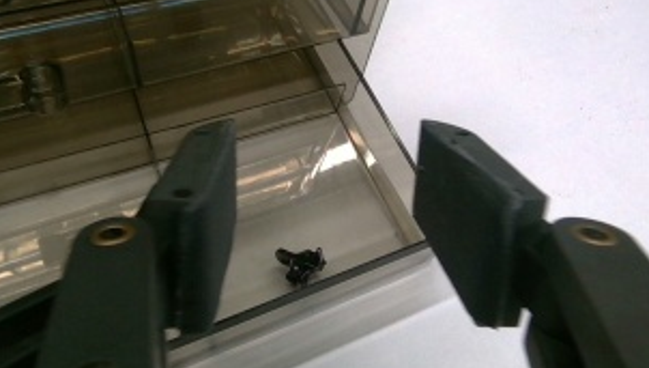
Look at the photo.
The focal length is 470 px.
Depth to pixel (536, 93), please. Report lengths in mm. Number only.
215
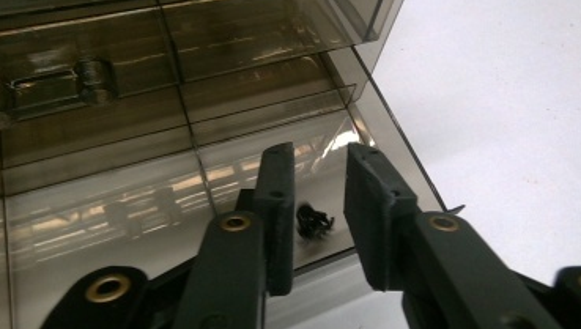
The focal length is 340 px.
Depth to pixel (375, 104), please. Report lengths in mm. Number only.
171
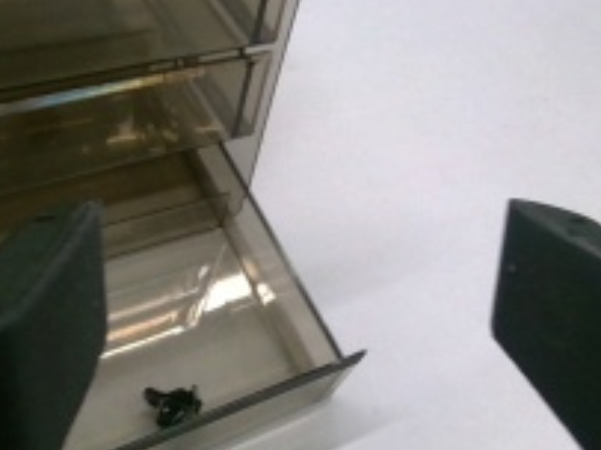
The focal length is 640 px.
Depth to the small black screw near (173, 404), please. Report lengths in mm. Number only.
174
